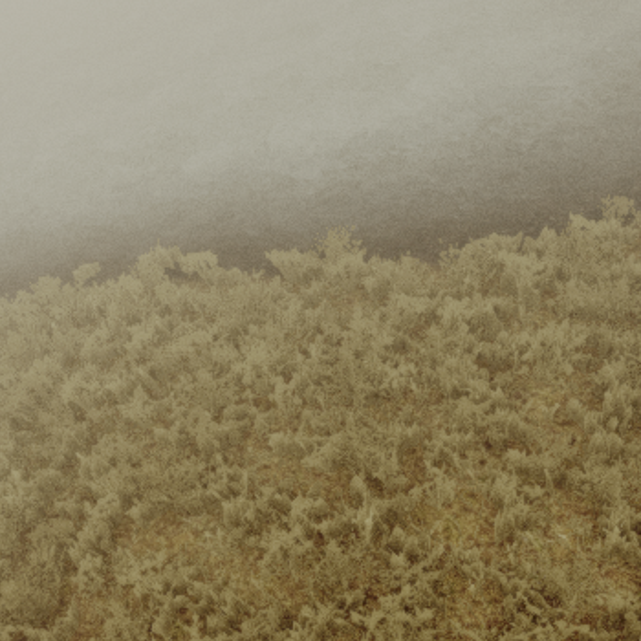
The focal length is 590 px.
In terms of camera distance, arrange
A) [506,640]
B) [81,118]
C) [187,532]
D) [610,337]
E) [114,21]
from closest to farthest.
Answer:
1. [506,640]
2. [187,532]
3. [610,337]
4. [81,118]
5. [114,21]

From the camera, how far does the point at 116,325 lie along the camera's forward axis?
7.69 m

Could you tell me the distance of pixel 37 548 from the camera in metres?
5.24

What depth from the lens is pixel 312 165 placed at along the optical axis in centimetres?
1078

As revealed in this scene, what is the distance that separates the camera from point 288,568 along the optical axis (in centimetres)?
520

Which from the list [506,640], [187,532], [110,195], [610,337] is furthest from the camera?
[110,195]

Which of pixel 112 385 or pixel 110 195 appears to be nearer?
pixel 112 385

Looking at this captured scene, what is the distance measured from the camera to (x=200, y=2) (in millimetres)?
22360

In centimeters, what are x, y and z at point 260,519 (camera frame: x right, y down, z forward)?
(-59, 184, 553)

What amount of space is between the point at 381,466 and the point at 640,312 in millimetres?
3482

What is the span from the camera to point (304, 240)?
8.95 m

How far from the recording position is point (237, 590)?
5.17 m

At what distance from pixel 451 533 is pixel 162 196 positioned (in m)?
8.06

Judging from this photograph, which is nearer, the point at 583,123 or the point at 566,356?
the point at 566,356

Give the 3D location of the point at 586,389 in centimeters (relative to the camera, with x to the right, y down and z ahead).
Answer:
(252, 65, 624)

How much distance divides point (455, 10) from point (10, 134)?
12550mm

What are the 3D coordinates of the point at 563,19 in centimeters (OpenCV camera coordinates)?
(528, -677, 1384)

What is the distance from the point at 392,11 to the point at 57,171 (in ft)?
34.1

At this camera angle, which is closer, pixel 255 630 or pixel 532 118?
pixel 255 630

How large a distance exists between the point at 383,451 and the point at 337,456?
507mm

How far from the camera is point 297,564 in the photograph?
16.9 feet

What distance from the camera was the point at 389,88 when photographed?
42.0ft
